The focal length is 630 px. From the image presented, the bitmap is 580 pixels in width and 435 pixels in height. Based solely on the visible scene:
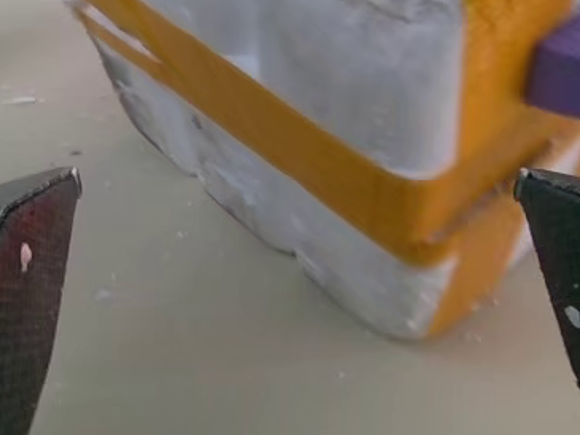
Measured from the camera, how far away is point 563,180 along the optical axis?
9.8cm

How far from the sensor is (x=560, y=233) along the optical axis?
9.6 cm

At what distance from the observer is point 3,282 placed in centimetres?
6.9

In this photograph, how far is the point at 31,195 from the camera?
0.082 metres
